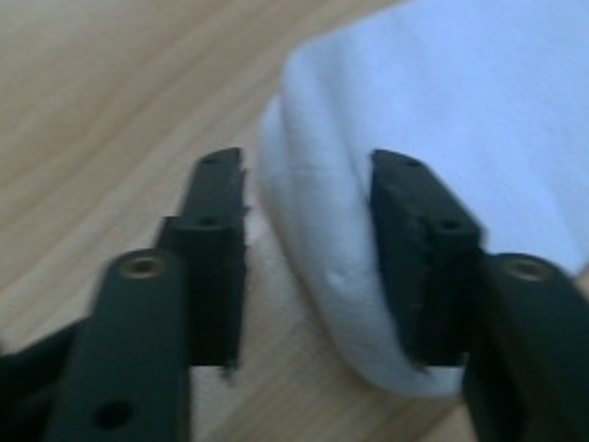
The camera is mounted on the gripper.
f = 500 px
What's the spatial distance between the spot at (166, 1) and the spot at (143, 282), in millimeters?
It comes to 118 mm.
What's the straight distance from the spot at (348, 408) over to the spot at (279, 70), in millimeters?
approx 96 mm
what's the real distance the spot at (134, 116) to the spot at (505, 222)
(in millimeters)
Around 102 mm, point to point.
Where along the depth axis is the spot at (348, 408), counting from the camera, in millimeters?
I'd say 117 mm.
